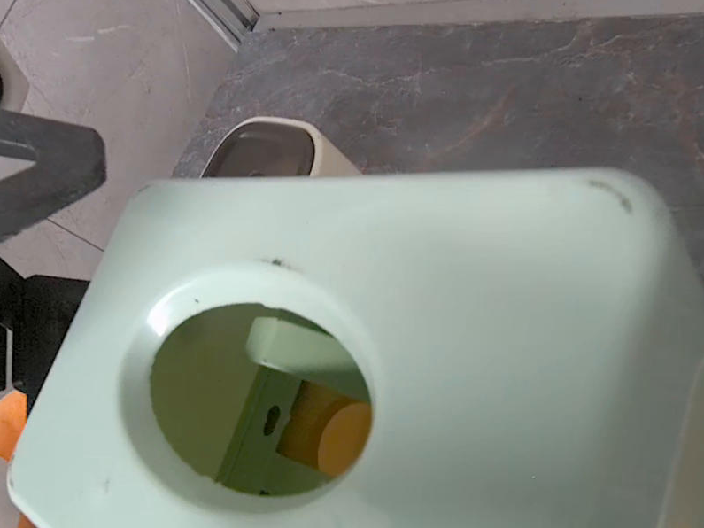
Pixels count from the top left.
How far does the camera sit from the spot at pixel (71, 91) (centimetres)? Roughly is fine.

59

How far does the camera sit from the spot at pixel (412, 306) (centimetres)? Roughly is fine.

11

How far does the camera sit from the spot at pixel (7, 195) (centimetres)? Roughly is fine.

14

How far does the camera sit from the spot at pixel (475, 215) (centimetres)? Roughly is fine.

11

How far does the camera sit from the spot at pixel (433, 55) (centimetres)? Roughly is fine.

44

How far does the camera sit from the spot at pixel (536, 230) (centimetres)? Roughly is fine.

10

